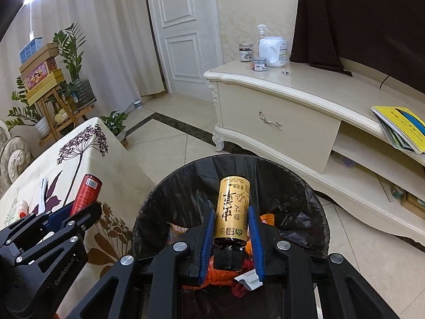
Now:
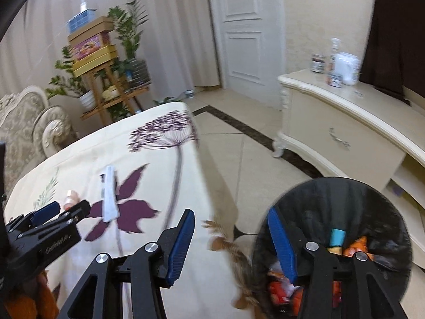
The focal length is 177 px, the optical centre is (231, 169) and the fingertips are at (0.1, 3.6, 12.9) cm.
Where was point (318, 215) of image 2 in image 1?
[206, 195]
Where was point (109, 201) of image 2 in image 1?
[41, 202]
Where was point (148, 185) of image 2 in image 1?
[59, 185]
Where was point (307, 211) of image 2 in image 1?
[196, 192]
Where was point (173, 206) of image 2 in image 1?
[67, 195]
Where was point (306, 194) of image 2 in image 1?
[188, 175]
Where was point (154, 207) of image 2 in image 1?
[59, 198]
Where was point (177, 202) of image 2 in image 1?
[70, 192]
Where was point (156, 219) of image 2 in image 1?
[59, 205]
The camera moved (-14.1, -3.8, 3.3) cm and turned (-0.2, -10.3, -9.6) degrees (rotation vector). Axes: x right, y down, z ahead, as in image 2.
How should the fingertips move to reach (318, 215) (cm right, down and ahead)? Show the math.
Match in image 1: (206, 195)
Lens distortion: too large to triangulate
Depth ≈ 26.4 cm
Right of the camera ≈ 14.7 cm
Down from the camera ≈ 7.7 cm
From the fingertips = (right, down, depth) - fingertips = (14.7, 7.7, 26.4) - (0.1, 3.6, 12.9) = (14.6, 4.1, 13.5) cm
Is that point where the fingertips would close? no
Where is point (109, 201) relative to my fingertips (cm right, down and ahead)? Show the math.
Match in image 1: (41, 202)
Lens distortion: too large to triangulate
Depth ≈ 18.0 cm
Right of the camera ≈ -15.2 cm
Down from the camera ≈ 4.1 cm
From the fingertips = (right, down, depth) - fingertips = (-15.2, 4.1, 18.0) - (0.1, 3.6, 12.9) = (-15.3, 0.5, 5.1) cm
Is that point where the fingertips would close? no
